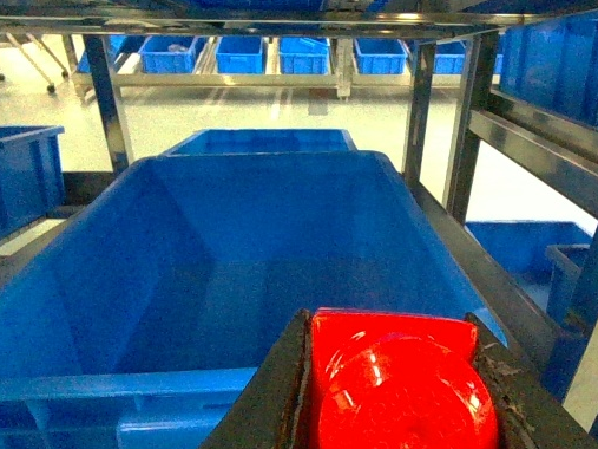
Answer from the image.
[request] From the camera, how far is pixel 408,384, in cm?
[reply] I'd say 6.9 cm.
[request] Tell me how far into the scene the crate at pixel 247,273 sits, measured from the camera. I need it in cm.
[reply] Its depth is about 67.7 cm.
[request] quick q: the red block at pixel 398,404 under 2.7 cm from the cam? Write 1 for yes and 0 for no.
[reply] 0
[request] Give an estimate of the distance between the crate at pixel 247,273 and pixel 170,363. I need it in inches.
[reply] Just about 7.3 in.
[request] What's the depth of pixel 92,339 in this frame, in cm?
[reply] I'd estimate 44.9 cm.
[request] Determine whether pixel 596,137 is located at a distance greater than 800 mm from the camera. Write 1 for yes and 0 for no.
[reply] 0
